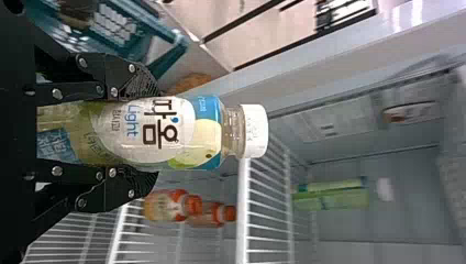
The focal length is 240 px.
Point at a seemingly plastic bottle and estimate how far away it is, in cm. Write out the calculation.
Location: (219, 213)
Endpoints: (211, 201), (211, 227)
Span in pixels = 227 - 201 = 26 px
Physical span: about 6.3 cm
Depth = focal length * physical span / span in pixels = 240 * 6.3 / 26 = 58.2 cm
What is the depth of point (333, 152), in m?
0.56
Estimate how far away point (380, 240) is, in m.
0.52
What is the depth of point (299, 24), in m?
3.38
